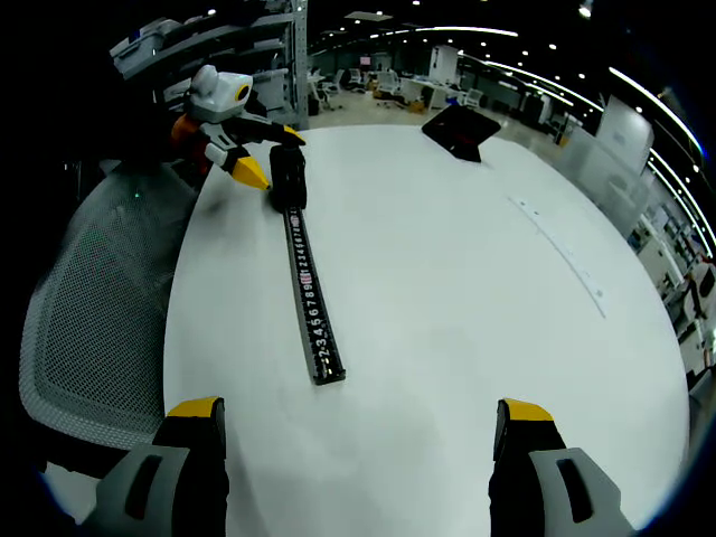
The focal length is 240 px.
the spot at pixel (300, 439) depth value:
15 centimetres
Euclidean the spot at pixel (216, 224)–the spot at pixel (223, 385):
23 centimetres
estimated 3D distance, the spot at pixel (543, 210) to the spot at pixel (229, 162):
51 centimetres
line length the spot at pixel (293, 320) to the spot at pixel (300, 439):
10 centimetres
